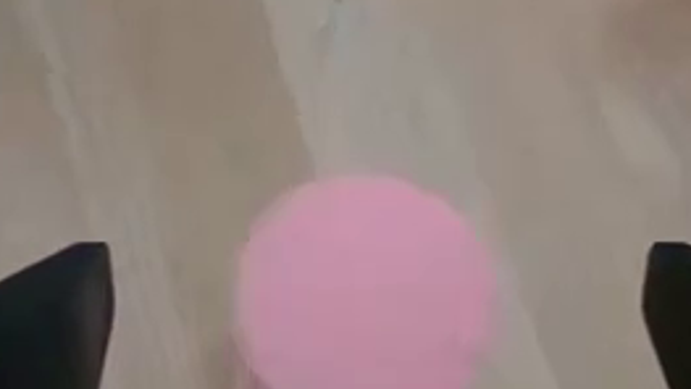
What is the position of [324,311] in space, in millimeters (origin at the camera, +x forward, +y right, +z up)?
(141, -4, -19)

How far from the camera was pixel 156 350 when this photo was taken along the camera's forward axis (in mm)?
232

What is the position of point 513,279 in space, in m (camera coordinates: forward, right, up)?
(0.250, 0.048, -0.024)

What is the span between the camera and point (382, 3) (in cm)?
27.8

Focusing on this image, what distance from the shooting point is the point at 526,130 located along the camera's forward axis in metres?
0.268

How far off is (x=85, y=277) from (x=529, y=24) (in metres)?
0.216

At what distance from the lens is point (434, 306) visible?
143 mm

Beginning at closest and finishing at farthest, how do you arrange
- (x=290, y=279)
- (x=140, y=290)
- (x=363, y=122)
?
(x=290, y=279) → (x=140, y=290) → (x=363, y=122)

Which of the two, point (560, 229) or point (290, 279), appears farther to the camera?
point (560, 229)

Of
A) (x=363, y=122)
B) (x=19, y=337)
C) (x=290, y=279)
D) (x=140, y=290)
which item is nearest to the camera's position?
(x=19, y=337)

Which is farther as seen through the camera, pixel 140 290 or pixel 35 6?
pixel 35 6

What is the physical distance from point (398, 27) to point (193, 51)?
0.218 ft

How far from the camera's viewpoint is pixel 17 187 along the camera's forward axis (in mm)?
244

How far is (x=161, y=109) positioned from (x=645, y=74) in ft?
0.508

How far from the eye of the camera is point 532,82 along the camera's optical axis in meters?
0.273

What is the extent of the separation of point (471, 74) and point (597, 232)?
0.062 m

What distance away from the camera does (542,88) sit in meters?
0.273

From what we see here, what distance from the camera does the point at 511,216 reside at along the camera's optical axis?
0.842 feet

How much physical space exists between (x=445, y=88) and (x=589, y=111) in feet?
0.151

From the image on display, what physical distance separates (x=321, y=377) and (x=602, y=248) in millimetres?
143

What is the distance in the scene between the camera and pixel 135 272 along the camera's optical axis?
239 mm

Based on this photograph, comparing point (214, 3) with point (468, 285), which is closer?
point (468, 285)

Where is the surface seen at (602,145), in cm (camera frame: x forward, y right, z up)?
(26.8, 7.9, 1.5)
